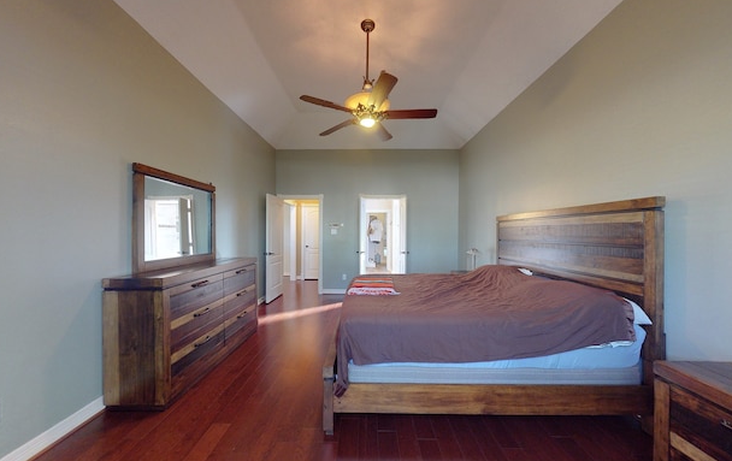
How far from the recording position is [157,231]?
254cm

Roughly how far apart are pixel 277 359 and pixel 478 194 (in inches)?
152

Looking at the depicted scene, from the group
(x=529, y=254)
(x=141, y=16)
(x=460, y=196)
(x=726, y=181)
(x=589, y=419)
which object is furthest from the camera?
(x=460, y=196)

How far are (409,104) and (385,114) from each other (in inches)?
80.4

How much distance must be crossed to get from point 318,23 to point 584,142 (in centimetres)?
273

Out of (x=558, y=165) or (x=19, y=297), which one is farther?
(x=558, y=165)

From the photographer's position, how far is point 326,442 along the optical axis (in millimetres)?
1706

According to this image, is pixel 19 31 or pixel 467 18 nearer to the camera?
pixel 19 31

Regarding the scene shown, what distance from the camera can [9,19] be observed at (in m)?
1.52

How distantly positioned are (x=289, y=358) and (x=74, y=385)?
60.3 inches

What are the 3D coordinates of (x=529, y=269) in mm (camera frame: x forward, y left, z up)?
(3010, -1784, -421)

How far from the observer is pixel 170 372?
2069 mm

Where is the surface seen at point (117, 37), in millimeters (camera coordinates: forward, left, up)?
(2159, 1857, 1443)

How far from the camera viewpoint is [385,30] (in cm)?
290

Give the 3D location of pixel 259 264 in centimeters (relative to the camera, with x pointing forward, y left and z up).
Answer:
(516, 192, -62)

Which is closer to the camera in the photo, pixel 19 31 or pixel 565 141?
pixel 19 31

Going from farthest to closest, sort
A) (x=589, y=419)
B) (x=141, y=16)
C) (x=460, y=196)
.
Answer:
(x=460, y=196)
(x=141, y=16)
(x=589, y=419)

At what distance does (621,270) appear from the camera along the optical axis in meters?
1.93

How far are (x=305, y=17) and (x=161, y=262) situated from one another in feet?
8.75

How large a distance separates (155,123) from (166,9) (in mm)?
926

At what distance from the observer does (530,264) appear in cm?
302

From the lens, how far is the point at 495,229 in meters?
4.02

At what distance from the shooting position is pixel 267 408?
2.05 meters
